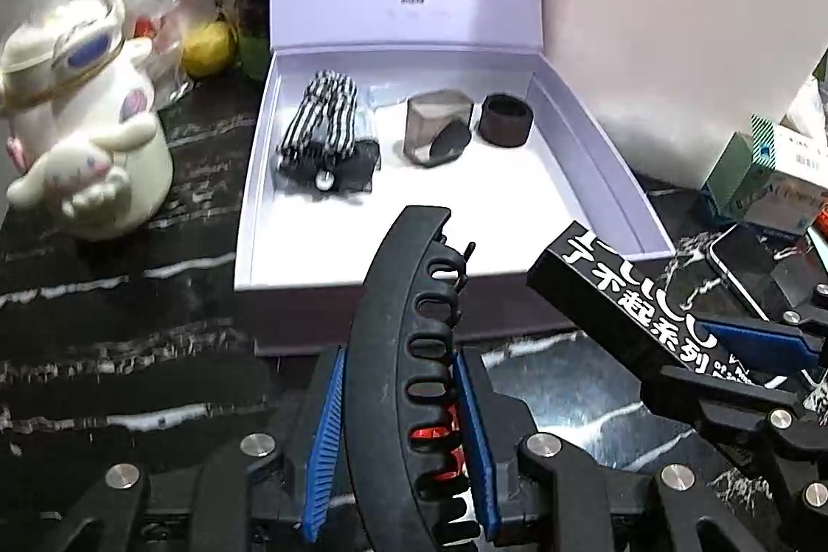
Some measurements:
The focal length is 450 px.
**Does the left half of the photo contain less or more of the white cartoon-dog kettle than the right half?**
more

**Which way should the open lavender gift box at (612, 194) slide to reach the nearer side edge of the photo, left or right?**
right

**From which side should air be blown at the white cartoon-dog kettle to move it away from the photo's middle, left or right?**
right

